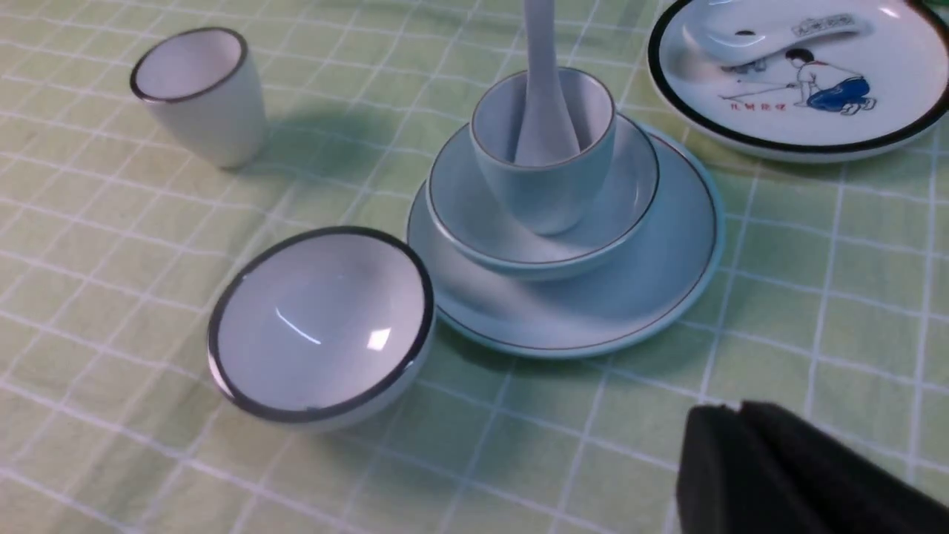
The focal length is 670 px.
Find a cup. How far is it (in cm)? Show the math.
Position in the image: (202, 101)
Endpoints: (169, 130), (252, 60)
Apparent span = sqrt((252 - 169)**2 + (130 - 60)**2) = 109 px
Real span ~ 7.1 cm
Distance = focal length * real span / apparent span = 670 * 7.1 / 109 = 43.6 cm
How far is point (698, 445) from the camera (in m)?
0.098
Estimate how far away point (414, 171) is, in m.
0.466
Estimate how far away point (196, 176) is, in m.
0.493
